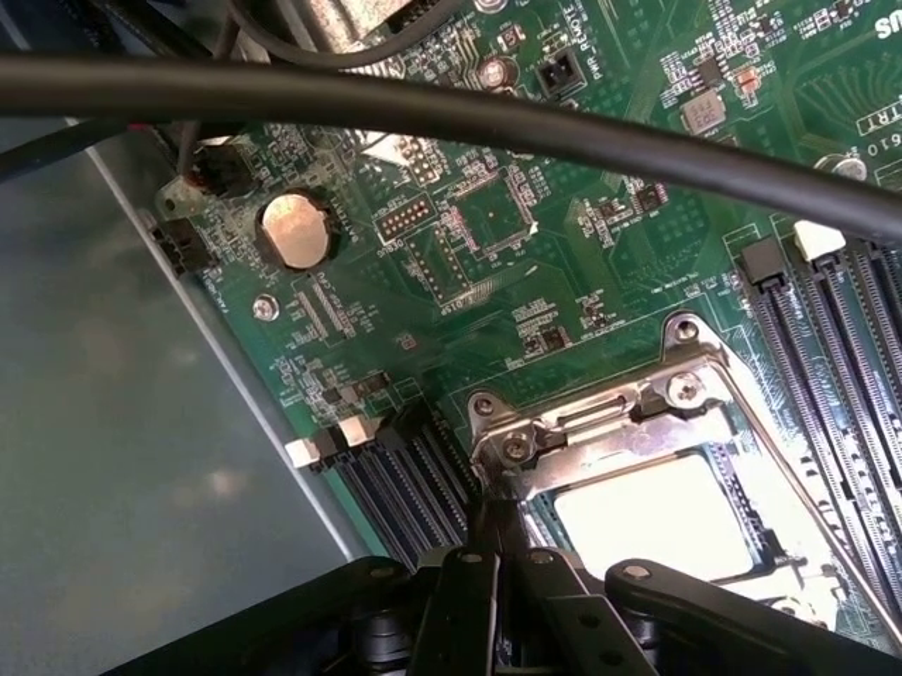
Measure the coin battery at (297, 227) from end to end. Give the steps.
Real span ~ 2.0 cm
Endpoints: (276, 197), (320, 260)
Span in the image = sqrt((320 - 276)**2 + (260 - 197)**2) = 77 px
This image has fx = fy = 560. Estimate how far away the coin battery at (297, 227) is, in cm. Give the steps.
Distance from the camera = focal length * real span / span in the image = 560 * 2.0 / 77 = 14.5 cm
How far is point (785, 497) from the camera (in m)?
0.139
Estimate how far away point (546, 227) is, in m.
0.135
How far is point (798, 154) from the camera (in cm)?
11.5
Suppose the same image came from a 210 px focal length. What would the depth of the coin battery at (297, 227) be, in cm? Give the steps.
Distance from the camera = focal length * real span / span in the image = 210 * 2.0 / 77 = 5.5 cm
